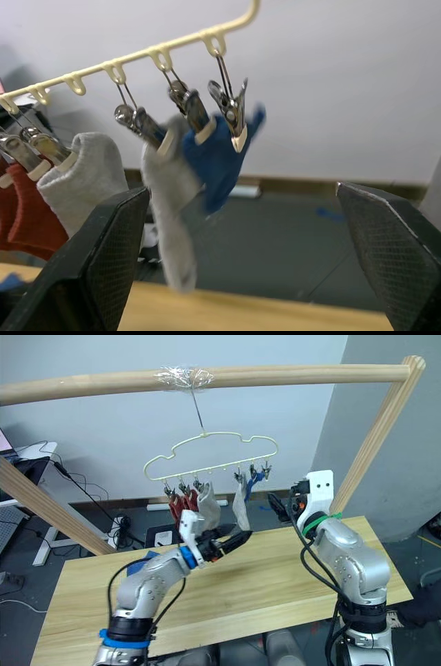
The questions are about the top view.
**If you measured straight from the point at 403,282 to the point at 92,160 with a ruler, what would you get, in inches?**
About 9.6 in.

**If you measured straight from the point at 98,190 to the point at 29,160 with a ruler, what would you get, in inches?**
About 2.9 in.

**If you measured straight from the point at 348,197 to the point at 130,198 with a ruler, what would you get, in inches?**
About 3.0 in.

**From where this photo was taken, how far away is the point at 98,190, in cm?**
About 24.9 cm.

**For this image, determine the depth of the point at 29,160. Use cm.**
About 25.1 cm.

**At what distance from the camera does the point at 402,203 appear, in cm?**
About 7.3 cm.

